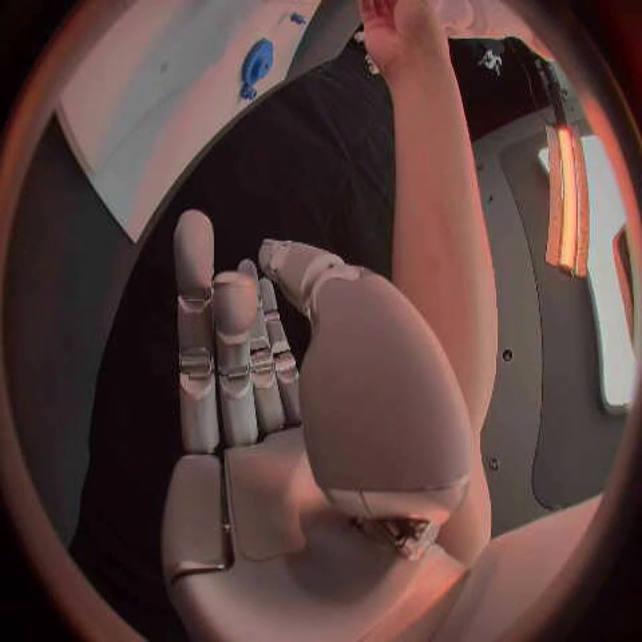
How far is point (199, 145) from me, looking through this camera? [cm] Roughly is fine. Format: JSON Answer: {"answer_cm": 18}
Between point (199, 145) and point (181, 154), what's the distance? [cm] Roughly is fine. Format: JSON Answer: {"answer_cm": 4}
